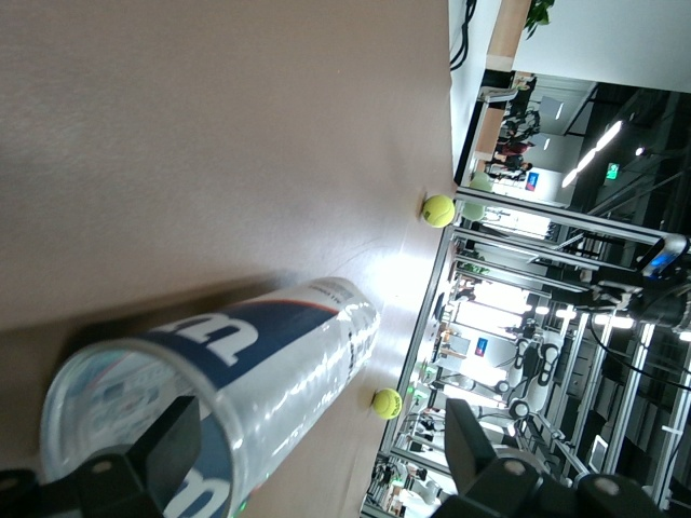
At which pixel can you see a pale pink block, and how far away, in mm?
not in frame
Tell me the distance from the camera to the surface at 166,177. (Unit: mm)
167 millimetres
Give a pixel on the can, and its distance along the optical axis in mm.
243,372, 157 millimetres
